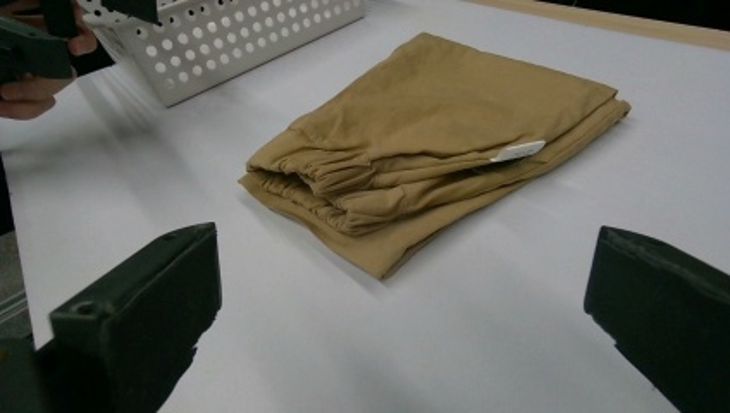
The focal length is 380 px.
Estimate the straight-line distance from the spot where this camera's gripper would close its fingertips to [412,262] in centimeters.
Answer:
9.5

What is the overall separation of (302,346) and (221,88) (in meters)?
0.304

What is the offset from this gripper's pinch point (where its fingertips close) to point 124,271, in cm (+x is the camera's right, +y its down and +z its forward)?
(-5.1, 0.5, -4.6)

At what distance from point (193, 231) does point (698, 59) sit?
0.396m

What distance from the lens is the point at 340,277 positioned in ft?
0.662

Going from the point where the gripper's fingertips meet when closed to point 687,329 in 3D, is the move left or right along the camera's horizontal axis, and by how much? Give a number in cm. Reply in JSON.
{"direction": "right", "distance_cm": 4.9}

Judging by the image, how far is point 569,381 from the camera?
150mm

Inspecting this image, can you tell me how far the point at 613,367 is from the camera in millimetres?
151

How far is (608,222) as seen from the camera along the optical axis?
0.201 meters

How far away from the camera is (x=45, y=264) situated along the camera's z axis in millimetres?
240

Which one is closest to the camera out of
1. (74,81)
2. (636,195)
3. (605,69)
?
(636,195)

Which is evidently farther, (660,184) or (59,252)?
(59,252)

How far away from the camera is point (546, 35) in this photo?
368 millimetres

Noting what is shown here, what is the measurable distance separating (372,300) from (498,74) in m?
0.206

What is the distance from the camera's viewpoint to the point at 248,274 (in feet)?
0.695

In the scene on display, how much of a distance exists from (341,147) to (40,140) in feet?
1.048

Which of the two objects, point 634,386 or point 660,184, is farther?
point 660,184

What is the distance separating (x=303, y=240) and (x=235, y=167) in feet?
0.329

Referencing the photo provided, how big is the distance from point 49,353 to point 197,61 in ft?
1.208

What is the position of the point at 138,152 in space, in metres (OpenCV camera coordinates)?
(-0.194, -0.046, 0.320)

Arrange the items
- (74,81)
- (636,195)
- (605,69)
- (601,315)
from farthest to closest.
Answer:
(74,81)
(605,69)
(636,195)
(601,315)

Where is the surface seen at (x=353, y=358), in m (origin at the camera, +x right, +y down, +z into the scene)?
(-0.005, 0.069, 0.170)

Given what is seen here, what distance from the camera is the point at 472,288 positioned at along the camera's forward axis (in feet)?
0.611

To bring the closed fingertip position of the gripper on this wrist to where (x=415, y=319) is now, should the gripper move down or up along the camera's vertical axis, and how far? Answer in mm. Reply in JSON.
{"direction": "down", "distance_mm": 47}

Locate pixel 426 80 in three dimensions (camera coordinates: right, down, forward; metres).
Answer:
(0.050, -0.103, 0.304)

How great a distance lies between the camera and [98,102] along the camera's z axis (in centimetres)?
40.0

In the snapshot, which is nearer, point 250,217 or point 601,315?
point 601,315
